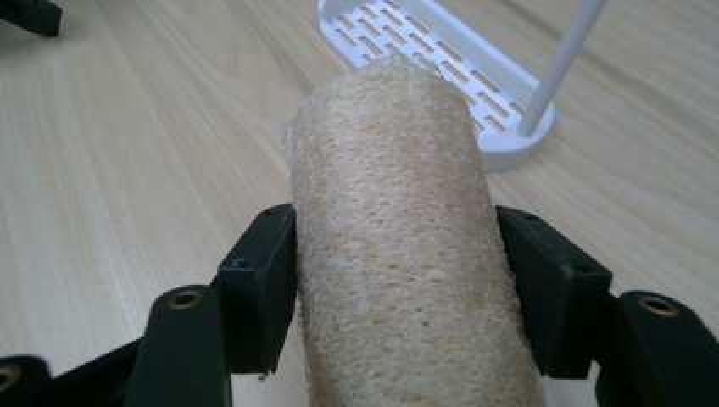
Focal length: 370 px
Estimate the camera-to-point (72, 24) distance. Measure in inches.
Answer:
Roughly 9.9 inches.
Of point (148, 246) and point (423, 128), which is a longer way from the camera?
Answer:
Point (148, 246) is the farther one.
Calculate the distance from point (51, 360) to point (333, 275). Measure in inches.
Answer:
Straight line: 5.8 inches.
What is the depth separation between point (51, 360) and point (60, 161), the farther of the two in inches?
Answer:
Looks like 2.0 inches.
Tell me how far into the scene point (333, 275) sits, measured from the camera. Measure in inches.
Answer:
Somewhere near 2.4 inches.
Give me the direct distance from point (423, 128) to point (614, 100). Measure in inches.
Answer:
About 7.6 inches apart.
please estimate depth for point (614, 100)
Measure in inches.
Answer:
Approximately 8.0 inches.
